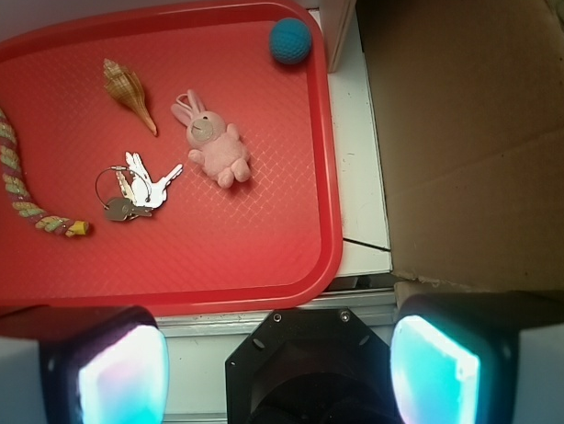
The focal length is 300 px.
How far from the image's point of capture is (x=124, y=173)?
0.295m

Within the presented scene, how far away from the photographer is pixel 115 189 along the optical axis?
0.965ft

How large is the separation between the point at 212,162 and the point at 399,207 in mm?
169

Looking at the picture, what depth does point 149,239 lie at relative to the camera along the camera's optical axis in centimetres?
29.2

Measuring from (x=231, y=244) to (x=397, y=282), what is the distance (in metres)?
0.161

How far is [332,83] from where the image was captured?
0.304 m

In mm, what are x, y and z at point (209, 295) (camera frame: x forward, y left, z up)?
(284, 68, -79)

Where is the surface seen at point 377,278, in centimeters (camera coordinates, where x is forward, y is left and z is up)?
(29.3, -9.2, -6.4)

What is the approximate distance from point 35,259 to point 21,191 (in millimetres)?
73

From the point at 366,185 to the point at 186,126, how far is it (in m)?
0.187

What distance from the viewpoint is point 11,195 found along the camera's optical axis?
288 mm

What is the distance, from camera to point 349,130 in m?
0.301

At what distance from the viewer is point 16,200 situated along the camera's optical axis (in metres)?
0.288

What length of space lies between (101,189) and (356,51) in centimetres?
29.4

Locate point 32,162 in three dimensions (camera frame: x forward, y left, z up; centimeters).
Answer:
(29.6, 26.5, 5.3)

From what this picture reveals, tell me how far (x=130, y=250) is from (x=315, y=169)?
19.9 centimetres

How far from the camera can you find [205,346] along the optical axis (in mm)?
286

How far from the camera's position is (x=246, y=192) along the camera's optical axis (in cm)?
29.8
